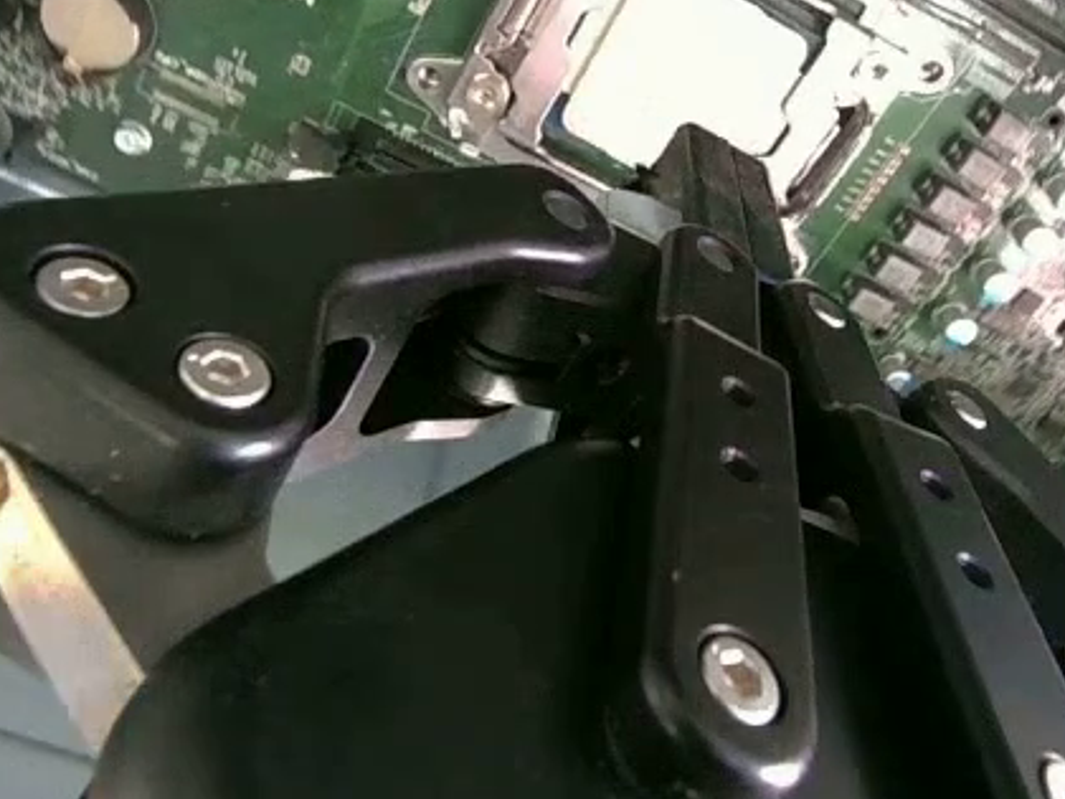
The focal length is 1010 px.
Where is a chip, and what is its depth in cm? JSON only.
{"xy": [688, 64], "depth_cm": 20.9}
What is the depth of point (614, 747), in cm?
6.1
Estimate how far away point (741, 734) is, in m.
0.059
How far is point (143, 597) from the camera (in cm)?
6.6
